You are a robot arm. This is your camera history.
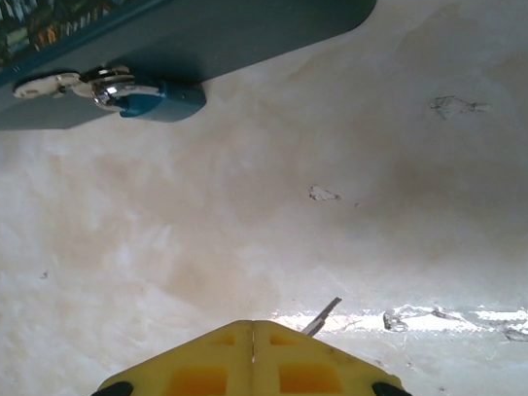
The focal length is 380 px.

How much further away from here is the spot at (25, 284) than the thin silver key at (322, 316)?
8.2 centimeters.
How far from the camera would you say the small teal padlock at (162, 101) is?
13.8 centimeters.
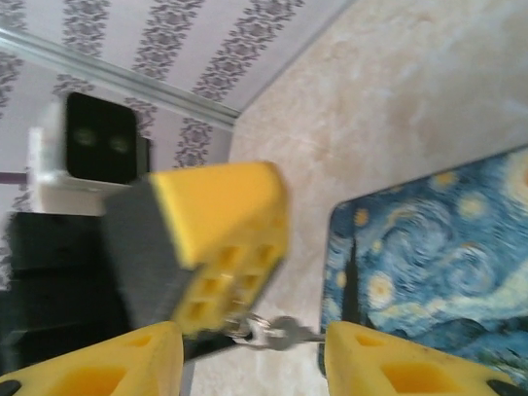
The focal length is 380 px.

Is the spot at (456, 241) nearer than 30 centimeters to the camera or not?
Yes.
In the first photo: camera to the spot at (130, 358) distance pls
20.5 centimeters.
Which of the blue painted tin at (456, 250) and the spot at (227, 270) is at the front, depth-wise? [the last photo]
The spot at (227, 270).
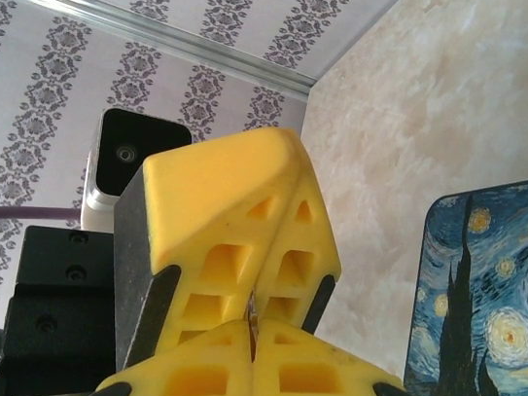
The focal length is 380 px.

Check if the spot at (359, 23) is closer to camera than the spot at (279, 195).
No.
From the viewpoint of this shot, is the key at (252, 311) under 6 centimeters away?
No.
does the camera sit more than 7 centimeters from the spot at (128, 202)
Yes.
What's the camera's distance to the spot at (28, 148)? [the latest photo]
65.7 centimeters.
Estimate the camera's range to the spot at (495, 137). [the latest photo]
29.2 centimeters.
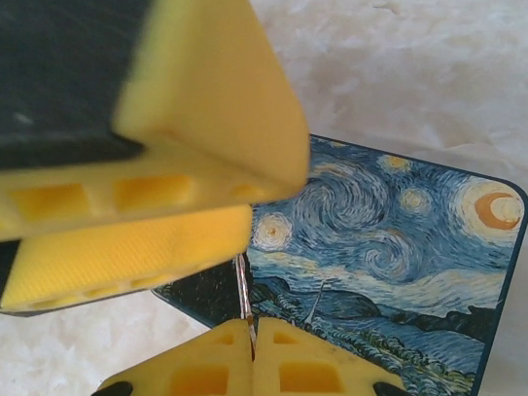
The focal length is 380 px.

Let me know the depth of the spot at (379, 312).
17.9 centimeters.
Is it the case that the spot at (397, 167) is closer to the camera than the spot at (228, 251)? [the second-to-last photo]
No.
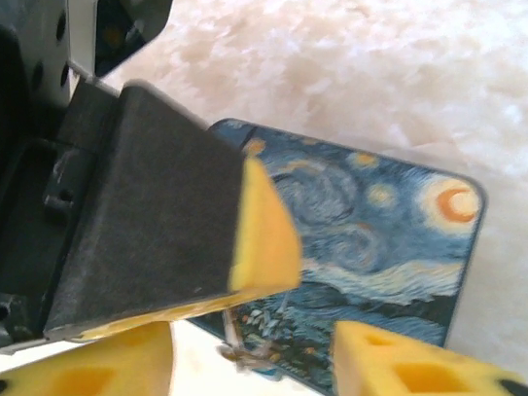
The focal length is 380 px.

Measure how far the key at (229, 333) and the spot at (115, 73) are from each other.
36.5 centimeters.
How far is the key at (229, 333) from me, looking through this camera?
19.5 centimeters.
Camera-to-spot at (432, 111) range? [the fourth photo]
30.9 centimeters.
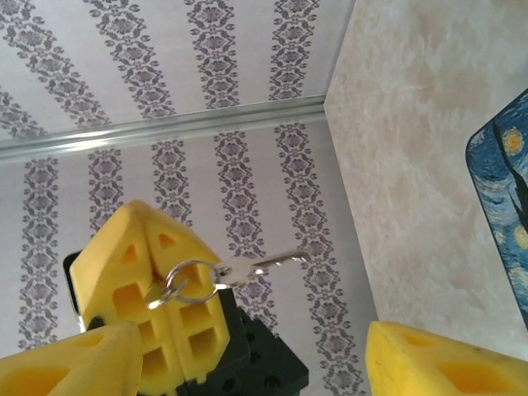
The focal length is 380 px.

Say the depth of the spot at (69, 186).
78.2 centimeters.
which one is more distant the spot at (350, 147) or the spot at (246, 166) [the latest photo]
The spot at (246, 166).
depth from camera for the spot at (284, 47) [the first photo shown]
13.3 centimeters.
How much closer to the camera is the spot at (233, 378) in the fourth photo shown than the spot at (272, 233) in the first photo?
8.9 centimeters.
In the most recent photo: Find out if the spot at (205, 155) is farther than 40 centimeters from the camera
Yes.
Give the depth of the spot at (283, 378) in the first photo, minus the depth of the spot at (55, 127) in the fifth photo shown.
-2.2 centimeters.
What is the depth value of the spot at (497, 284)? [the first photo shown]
12.5 centimeters.
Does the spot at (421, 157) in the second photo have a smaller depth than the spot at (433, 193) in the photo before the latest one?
No.
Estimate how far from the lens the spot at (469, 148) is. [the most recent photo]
22.0 centimeters.
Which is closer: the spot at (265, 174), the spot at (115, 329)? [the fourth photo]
The spot at (265, 174).
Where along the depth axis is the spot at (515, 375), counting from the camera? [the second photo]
16.3 centimeters.
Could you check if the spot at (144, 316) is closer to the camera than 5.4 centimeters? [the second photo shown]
No.
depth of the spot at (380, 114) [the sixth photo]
51.7 centimeters.
